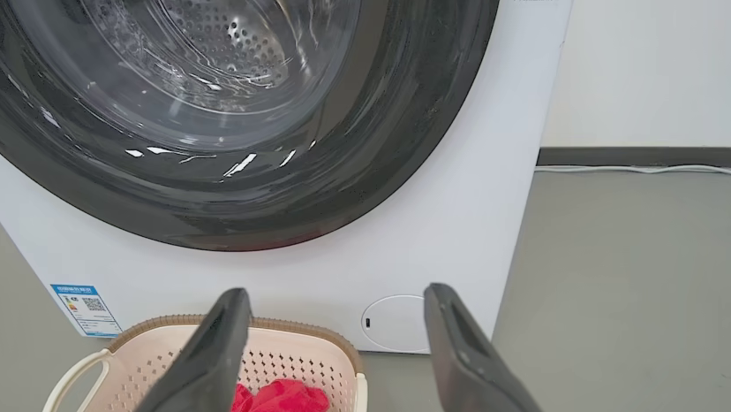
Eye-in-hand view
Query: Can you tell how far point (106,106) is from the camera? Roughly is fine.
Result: 0.40 meters
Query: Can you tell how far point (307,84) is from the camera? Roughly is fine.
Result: 0.37 meters
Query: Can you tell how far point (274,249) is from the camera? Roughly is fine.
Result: 0.47 meters
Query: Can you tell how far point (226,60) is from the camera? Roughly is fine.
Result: 0.40 meters
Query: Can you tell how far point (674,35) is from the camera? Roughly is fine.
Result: 0.73 meters
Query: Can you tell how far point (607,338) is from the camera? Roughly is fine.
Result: 0.58 meters
